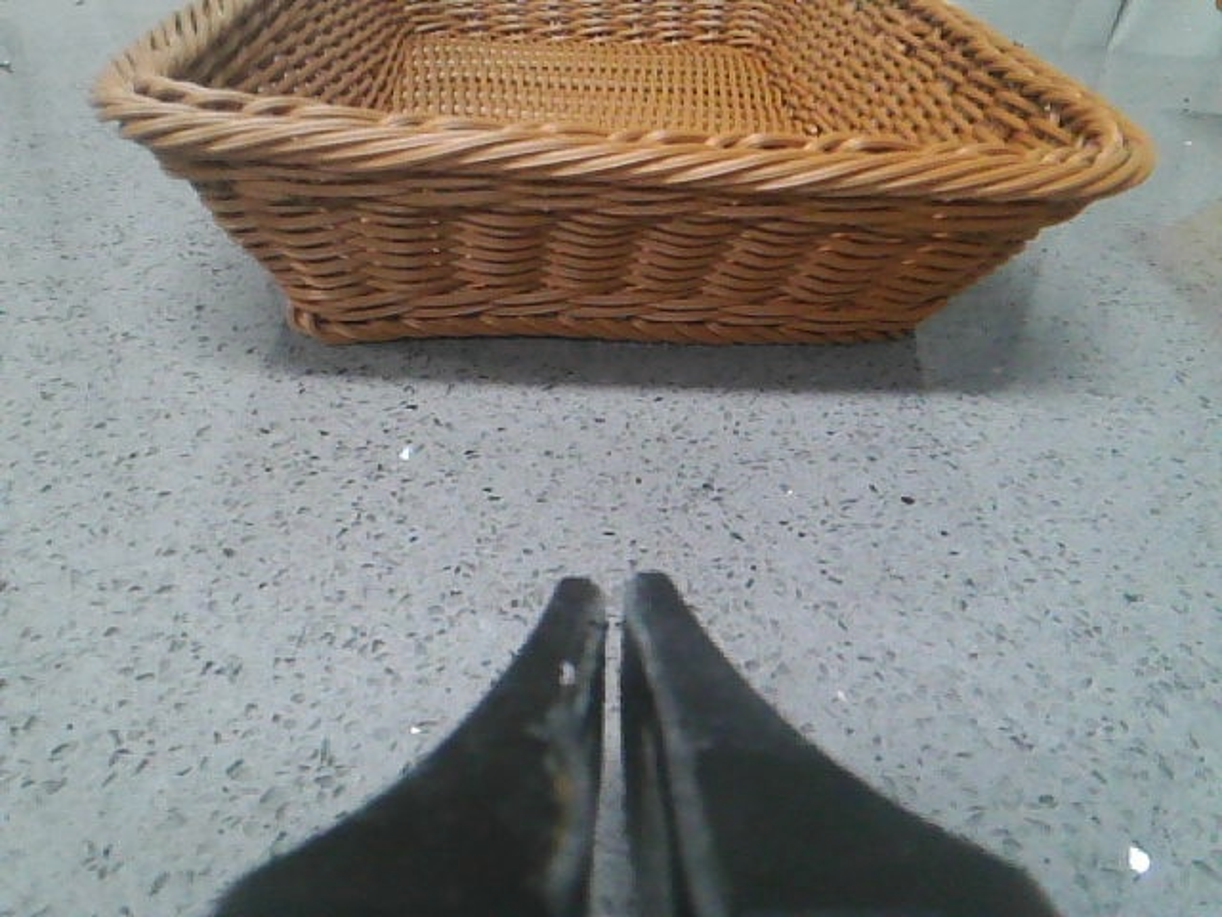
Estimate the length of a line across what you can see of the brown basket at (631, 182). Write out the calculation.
Actual size: about 21.4 cm
Opposite edges: (168, 171), (1150, 171)
Apparent size = 1150 - 168 = 982 px
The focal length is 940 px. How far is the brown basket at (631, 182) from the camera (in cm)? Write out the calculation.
Depth = focal length * actual size / apparent size = 940 * 21.4 / 982 = 20.5 cm
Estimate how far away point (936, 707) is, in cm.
16.6
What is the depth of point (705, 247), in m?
0.223
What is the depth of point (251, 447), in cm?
21.1
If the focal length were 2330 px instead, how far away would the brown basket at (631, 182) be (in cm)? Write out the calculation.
Depth = focal length * actual size / apparent size = 2330 * 21.4 / 982 = 50.8 cm
